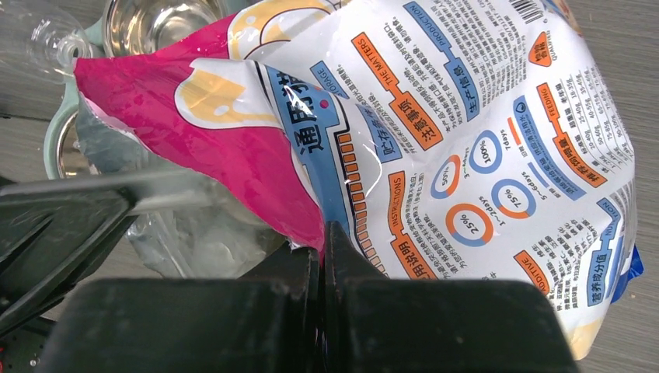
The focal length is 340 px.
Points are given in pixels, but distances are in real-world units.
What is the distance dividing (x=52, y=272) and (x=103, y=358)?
18.1 cm

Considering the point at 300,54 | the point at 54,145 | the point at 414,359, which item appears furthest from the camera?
the point at 54,145

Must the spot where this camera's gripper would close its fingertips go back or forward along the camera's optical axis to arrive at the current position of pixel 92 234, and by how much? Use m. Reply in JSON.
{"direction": "forward", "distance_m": 0.020}

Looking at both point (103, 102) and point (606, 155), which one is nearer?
point (103, 102)

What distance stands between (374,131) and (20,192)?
0.602 ft

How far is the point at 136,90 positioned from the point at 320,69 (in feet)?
0.261

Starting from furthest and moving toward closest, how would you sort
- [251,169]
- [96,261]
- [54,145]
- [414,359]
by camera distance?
[54,145] > [96,261] > [251,169] > [414,359]

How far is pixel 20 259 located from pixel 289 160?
149 mm

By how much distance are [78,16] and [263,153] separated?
0.435 meters

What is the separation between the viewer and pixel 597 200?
0.669ft

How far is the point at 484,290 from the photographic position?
1.35 inches

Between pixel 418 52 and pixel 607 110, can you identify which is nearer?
pixel 418 52

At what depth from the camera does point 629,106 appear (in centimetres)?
33.9

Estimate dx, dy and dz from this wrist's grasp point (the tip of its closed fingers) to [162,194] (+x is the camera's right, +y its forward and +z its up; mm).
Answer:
(-84, 23, 13)

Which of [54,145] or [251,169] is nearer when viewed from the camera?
[251,169]

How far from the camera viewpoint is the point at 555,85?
0.208m

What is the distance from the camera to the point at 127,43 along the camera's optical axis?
0.350 meters

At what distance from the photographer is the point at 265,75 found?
0.136 m

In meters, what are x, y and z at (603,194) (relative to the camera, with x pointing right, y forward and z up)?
(0.167, 0.205, -0.004)

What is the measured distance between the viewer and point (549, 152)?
0.205 metres

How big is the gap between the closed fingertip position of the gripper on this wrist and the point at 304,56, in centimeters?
8.0

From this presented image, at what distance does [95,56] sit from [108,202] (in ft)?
0.827

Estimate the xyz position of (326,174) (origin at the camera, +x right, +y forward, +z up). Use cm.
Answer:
(-0.2, 13.6, 0.5)

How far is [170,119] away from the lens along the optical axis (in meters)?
0.131

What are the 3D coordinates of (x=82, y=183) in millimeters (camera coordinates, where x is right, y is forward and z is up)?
(-130, 174, 2)

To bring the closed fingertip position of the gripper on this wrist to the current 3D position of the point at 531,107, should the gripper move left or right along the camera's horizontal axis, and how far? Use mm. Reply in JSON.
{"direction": "right", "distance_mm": 127}

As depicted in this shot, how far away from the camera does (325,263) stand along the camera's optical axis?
0.096m
